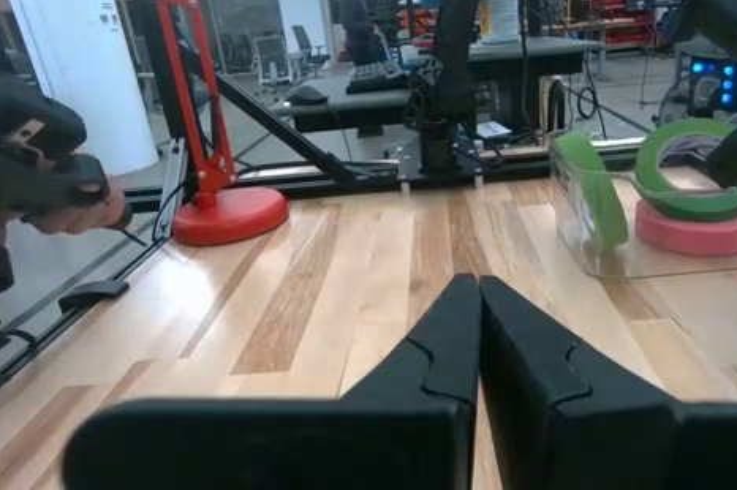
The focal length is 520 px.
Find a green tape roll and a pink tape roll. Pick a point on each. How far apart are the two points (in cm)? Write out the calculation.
Green tape roll: at (609, 226), depth ≈ 46.4 cm
Pink tape roll: at (693, 237), depth ≈ 49.0 cm
Difference across the image ≈ 9.0 cm
Depth difference = 49.0 - 46.4 = 2.6 cm
Total distance = √(difference across the image² + depth difference²) = √(9.0² + 2.6²) = 9.4 cm
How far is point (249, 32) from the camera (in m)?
4.108
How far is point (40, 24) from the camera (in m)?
3.036
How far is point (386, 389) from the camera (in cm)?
6.0
